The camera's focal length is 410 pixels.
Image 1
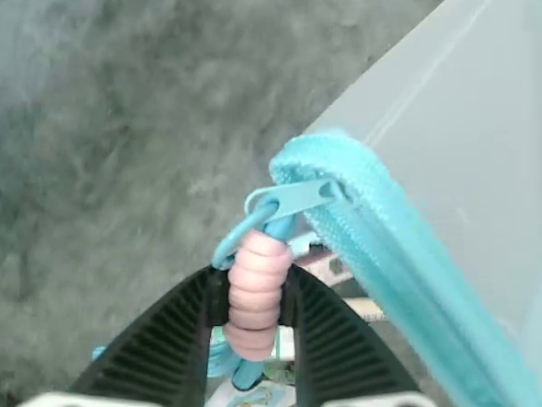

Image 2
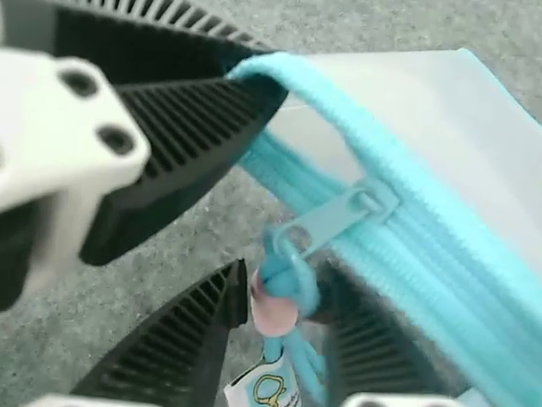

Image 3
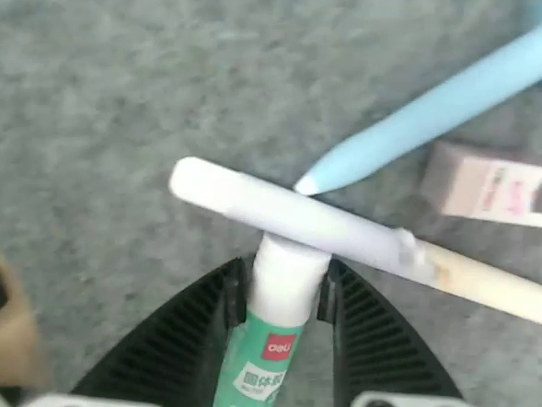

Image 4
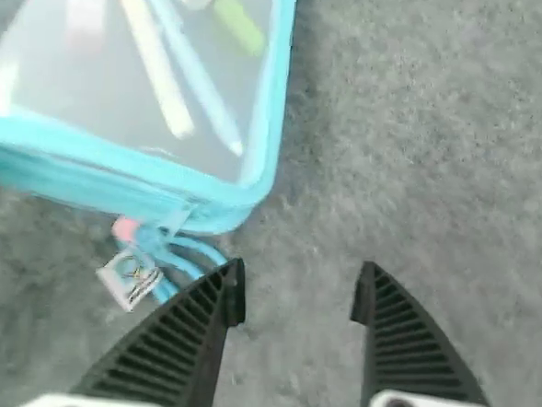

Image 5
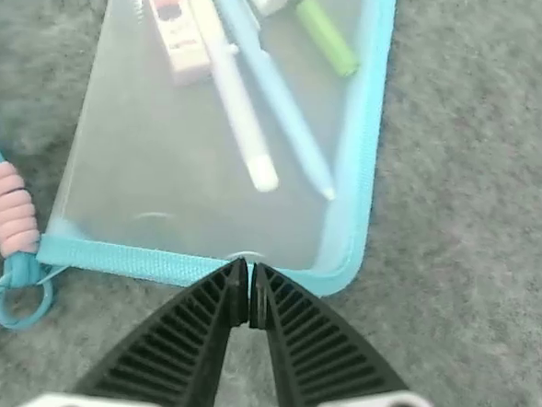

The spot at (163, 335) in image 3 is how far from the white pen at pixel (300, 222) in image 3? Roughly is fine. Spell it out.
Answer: forty-six millimetres
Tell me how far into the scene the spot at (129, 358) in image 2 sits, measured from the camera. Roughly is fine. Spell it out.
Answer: eighty-nine millimetres
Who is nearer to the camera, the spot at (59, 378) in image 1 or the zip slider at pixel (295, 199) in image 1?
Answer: the zip slider at pixel (295, 199) in image 1
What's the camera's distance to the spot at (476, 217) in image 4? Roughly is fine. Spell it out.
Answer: two hundred seventy-one millimetres
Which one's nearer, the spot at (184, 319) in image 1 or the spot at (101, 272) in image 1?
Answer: the spot at (184, 319) in image 1
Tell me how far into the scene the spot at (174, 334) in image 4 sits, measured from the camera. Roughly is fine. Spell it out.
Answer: ninety-eight millimetres
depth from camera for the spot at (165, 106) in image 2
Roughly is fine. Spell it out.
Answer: seventy-nine millimetres
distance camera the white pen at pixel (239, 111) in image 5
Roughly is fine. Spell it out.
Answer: one hundred ninety millimetres
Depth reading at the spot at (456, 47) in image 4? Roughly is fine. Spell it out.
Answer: two hundred eighty millimetres
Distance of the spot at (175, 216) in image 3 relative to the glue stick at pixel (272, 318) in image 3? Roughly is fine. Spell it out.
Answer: forty-one millimetres
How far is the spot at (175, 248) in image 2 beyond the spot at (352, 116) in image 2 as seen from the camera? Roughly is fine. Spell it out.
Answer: one hundred five millimetres
